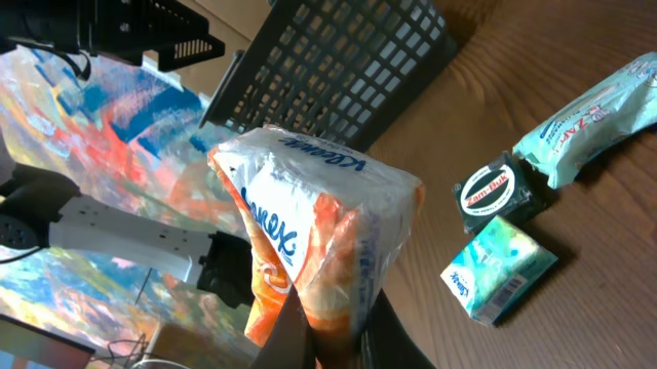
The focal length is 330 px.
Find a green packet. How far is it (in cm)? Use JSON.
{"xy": [503, 260], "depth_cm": 25.0}
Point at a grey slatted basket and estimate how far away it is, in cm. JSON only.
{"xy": [343, 59], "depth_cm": 51.6}
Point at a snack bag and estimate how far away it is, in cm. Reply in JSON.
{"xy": [612, 112], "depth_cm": 23.1}
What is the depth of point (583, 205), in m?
0.252
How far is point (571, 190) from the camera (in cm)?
26.6
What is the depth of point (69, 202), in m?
0.448
